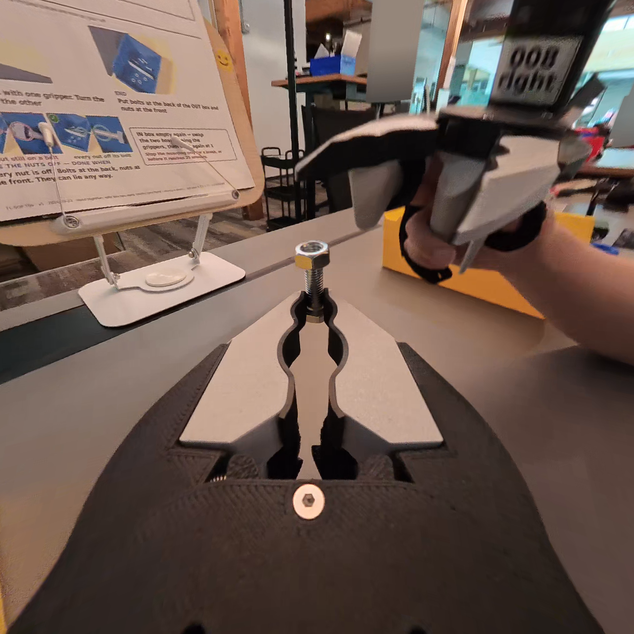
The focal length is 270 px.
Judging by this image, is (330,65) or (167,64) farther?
(330,65)

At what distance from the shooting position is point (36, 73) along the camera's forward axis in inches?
9.84

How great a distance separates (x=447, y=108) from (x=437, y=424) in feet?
0.657

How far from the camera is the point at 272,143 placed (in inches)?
192.05

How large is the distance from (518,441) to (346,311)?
231 millimetres

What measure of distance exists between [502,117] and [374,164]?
0.081m

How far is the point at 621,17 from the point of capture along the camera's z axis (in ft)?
13.174

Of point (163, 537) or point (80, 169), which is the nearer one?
point (163, 537)

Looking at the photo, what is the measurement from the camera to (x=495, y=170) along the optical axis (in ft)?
0.324

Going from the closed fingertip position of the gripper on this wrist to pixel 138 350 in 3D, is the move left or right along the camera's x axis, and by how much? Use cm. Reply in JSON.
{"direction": "left", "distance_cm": 21.3}

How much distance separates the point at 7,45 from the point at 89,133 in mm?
75

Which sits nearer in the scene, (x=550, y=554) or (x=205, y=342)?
(x=550, y=554)

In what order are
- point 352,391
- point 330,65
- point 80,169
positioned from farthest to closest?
point 330,65 → point 80,169 → point 352,391

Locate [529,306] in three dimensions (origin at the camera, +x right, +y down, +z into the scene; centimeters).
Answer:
(29.7, -1.5, 37.3)

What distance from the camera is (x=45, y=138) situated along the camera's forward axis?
252mm

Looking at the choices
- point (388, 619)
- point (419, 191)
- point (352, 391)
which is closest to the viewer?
point (388, 619)

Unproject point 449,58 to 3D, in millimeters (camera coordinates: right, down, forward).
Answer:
(2413, -4697, 4829)

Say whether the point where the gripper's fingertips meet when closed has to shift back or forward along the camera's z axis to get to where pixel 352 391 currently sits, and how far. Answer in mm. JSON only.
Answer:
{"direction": "back", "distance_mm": 75}

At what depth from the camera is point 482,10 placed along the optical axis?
14.722ft

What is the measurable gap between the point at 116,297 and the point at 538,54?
51.7 centimetres

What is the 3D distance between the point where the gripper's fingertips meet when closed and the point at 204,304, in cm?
30.3

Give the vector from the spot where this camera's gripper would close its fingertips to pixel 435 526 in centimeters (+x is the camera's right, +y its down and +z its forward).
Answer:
(2.1, 5.1, -10.6)

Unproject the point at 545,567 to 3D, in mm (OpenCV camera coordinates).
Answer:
(39, 43, 45)

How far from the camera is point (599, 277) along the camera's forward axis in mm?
233

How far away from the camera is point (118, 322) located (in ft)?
1.170

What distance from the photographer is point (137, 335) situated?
0.341 m

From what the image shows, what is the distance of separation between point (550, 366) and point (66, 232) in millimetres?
545
